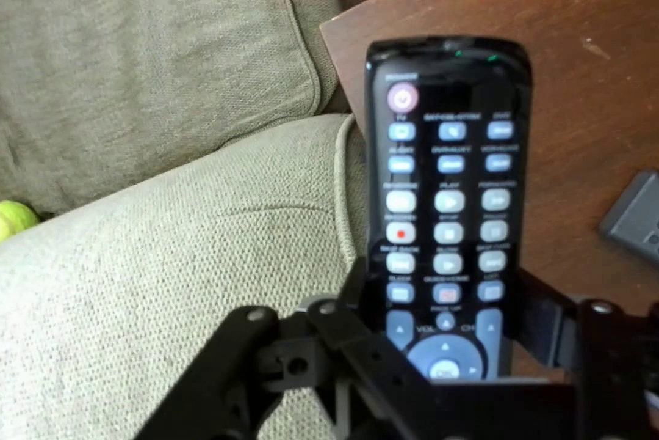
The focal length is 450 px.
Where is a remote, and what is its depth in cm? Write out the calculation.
Location: (449, 195)
Opposite edges: (369, 210), (522, 210)
Size in the image = 522 − 369 = 153 px
Real size ≈ 4.6 cm
Depth = focal length × real size / size in the image = 450 × 4.6 / 153 = 13.5 cm
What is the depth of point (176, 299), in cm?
24.5
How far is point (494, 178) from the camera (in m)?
0.132
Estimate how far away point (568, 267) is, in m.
0.317
